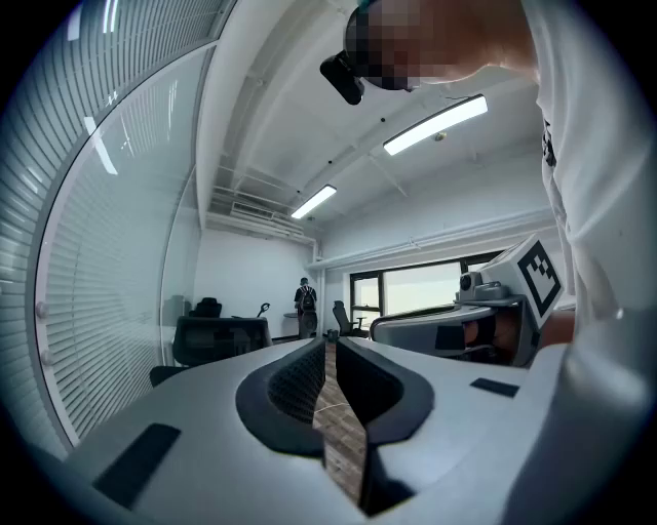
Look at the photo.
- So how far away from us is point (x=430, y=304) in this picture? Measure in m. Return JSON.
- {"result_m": 2.54}
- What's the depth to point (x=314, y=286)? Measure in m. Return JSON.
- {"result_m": 4.31}
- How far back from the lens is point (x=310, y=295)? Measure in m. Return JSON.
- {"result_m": 3.08}
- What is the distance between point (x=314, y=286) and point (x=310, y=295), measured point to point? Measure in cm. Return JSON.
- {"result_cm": 122}
